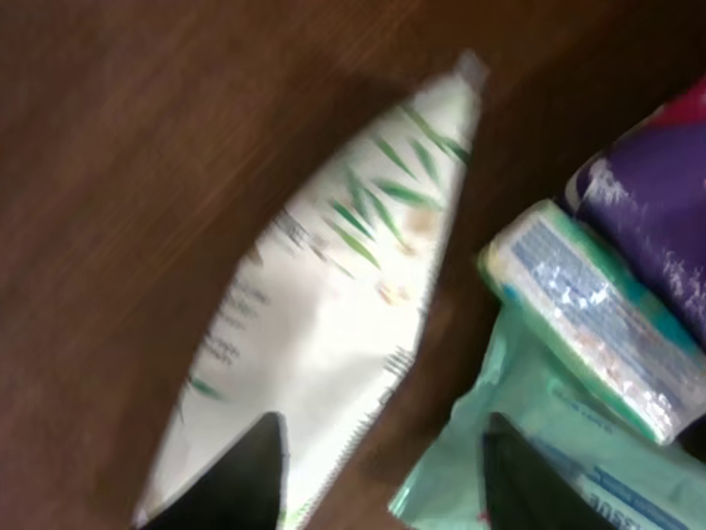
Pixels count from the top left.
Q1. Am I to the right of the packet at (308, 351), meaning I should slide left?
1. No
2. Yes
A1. 2

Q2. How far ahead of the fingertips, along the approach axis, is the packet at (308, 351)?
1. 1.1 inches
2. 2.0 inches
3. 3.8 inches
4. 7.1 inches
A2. 2

